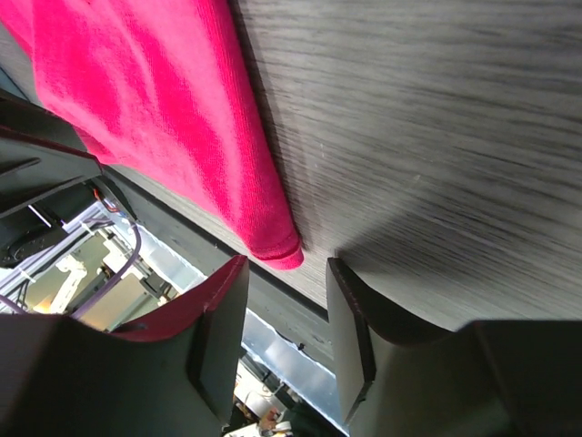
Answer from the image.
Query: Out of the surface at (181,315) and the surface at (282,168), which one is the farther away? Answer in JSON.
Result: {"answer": "surface at (282,168)"}
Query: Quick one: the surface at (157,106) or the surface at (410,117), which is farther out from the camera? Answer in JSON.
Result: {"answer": "surface at (157,106)"}
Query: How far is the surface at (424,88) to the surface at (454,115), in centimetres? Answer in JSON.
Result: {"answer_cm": 0.8}
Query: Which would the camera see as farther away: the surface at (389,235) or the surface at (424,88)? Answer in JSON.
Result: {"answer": "surface at (389,235)"}
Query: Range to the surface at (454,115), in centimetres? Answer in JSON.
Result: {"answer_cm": 6.7}
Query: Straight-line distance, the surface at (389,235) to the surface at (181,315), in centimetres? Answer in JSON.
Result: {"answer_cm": 6.5}
